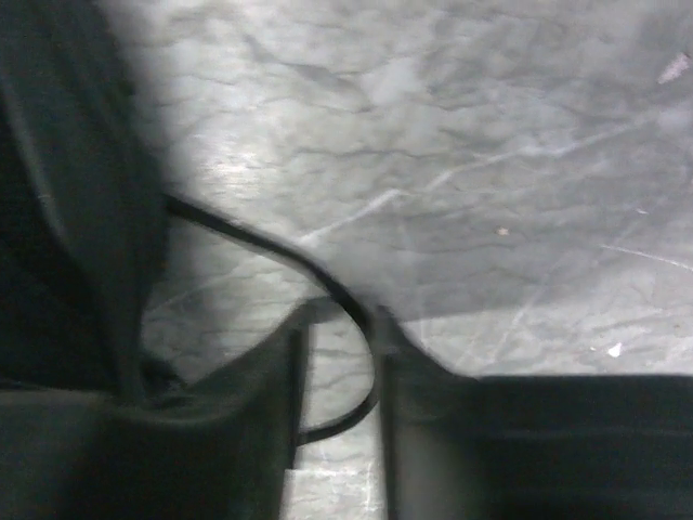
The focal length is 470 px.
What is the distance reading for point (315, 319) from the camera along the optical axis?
154mm

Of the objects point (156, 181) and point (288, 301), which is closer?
point (156, 181)

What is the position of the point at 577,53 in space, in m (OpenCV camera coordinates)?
(0.054, -0.048, 0.106)

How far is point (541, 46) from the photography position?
0.347 feet

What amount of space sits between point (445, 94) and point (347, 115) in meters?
0.024

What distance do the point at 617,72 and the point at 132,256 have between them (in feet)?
0.407

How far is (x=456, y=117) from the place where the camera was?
0.116m

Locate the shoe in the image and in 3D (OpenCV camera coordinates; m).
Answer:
(1, 161), at (-0.061, -0.017, 0.084)

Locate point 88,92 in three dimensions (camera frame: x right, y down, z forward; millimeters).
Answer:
(-55, -35, 100)

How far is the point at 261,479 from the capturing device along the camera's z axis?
0.078 m

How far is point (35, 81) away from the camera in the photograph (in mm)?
89

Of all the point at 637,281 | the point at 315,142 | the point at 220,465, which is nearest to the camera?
the point at 220,465

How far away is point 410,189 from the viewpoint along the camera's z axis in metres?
0.127

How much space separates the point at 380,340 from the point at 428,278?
0.039 metres

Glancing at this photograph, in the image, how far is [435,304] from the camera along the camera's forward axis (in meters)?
0.149

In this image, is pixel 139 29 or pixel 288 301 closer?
pixel 139 29

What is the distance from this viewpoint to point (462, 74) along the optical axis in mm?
110

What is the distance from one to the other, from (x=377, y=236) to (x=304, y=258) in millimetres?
23
